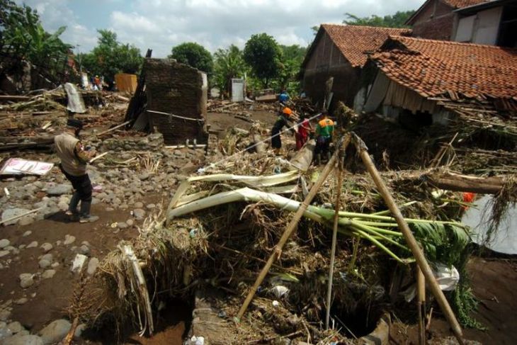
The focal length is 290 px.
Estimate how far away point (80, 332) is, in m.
3.40
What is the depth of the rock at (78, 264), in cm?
437.9
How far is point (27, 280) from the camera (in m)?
4.01
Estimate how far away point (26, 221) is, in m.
5.24
